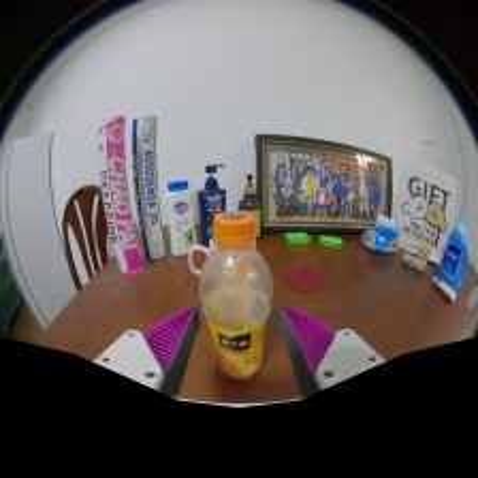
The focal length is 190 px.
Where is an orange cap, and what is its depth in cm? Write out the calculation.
Position in the image: (231, 229)
Edges: (214, 229), (252, 229)
Size in pixels = 252 - 214 = 38 px
Real size ≈ 2.7 cm
Distance from the camera = focal length × real size / size in pixels = 190 × 2.7 / 38 = 13.5 cm
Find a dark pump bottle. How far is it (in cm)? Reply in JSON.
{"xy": [212, 199], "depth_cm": 49.5}
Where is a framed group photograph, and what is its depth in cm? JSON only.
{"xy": [308, 184], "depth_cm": 62.4}
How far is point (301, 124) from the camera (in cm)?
59.9
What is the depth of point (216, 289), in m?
0.135
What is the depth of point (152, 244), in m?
0.478
